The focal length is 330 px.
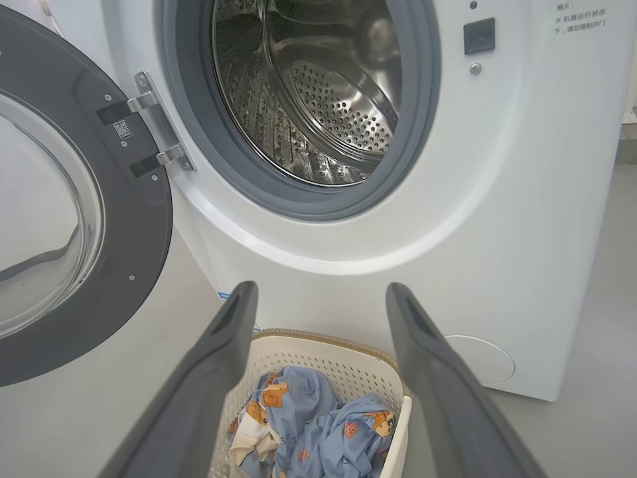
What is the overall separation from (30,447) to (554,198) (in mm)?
973

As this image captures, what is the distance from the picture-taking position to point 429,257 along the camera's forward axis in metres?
0.362

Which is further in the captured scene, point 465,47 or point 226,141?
point 226,141

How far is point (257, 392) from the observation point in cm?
48.1

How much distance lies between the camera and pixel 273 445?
435mm

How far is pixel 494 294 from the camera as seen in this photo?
350 mm

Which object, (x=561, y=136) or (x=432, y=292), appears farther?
(x=432, y=292)

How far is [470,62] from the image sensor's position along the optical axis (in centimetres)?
25.1

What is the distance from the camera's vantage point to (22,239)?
0.381 metres

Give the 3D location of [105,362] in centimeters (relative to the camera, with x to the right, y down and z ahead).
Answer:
(-52.1, 30.2, 77.7)

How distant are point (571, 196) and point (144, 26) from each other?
469mm

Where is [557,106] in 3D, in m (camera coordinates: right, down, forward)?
(0.168, -0.093, 0.227)

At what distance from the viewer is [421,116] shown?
29.1cm

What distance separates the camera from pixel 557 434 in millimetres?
405

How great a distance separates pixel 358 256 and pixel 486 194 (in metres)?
0.186

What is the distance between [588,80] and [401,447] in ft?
1.135

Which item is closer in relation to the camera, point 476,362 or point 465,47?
point 465,47

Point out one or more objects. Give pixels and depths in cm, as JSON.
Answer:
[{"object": "basket", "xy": [340, 342], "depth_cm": 46.3}]
